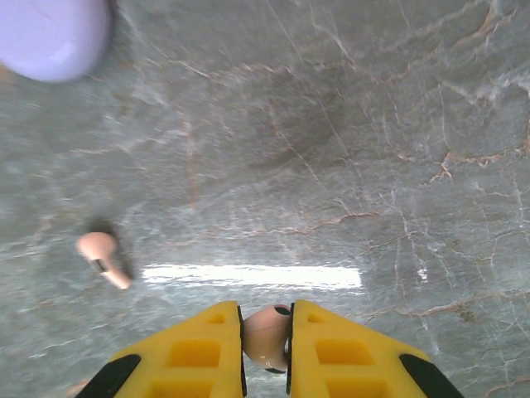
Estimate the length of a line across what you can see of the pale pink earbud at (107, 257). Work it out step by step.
Physical size ≈ 3.2 cm
Edges: (86, 234), (130, 283)
Size in pixels = √((130 − 86)² + (283 − 234)²) = 66 px
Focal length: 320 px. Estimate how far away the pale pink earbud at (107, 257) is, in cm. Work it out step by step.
Depth = focal length × physical size / size in pixels = 320 × 3.2 / 66 = 15.5 cm
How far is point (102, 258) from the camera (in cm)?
14.8
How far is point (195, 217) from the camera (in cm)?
15.0
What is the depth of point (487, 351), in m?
0.154
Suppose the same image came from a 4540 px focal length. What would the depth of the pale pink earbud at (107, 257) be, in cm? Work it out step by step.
Depth = focal length × physical size / size in pixels = 4540 × 3.2 / 66 = 220.1 cm
